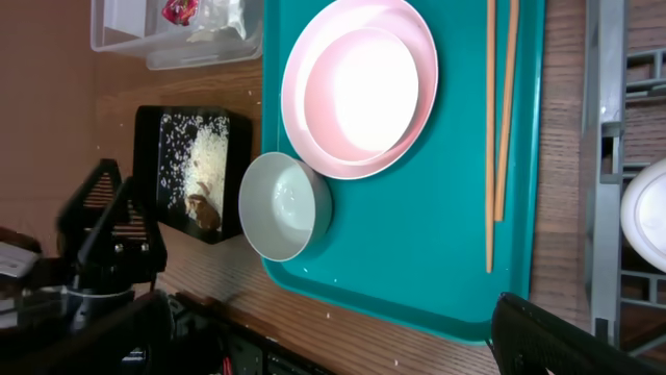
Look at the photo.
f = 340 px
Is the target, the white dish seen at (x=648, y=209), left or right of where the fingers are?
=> The white dish seen at (x=648, y=209)? right.
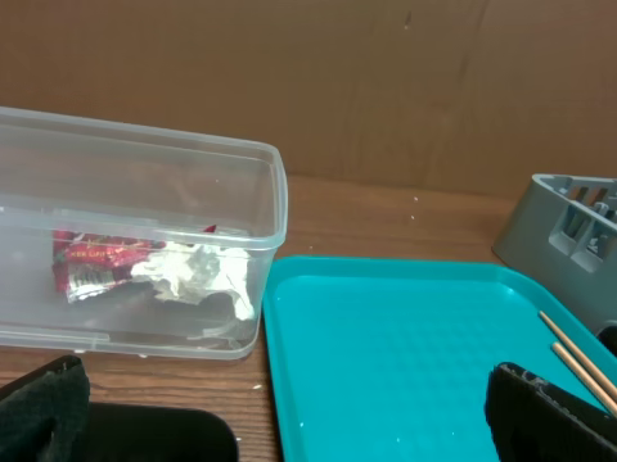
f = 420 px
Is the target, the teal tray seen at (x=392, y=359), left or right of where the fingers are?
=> The teal tray seen at (x=392, y=359)? right.
